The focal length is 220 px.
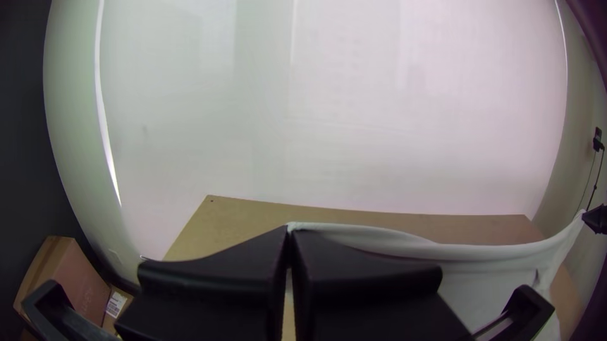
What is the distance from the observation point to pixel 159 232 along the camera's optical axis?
2.157 feet

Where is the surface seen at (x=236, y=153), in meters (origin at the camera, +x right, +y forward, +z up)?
(-0.126, 0.511, 0.048)

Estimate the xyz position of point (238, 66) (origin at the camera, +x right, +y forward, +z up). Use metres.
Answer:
(-0.111, 0.425, 0.231)

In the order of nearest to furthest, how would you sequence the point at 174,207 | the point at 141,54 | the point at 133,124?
the point at 141,54 < the point at 133,124 < the point at 174,207

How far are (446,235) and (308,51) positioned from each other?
21.70 inches

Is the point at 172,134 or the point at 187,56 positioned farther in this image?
the point at 172,134

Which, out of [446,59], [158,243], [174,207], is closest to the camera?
[446,59]

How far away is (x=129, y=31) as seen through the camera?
0.381 metres

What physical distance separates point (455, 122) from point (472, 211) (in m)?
0.327

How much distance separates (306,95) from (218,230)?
34.3 centimetres

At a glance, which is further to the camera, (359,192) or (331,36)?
(359,192)

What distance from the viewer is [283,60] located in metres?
0.415

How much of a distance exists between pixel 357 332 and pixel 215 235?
0.438 meters

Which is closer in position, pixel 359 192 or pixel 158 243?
pixel 359 192

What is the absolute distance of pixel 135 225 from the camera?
664 millimetres

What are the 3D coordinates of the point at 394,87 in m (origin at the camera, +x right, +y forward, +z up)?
(0.230, 0.416, 0.189)

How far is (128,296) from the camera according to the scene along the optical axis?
778 millimetres

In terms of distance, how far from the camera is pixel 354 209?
546 mm

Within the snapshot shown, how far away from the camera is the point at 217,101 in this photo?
0.462 meters

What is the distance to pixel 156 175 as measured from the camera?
55.8 cm

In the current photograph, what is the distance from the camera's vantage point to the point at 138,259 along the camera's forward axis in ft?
2.501

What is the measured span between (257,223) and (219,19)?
0.472 metres

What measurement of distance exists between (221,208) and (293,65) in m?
0.367
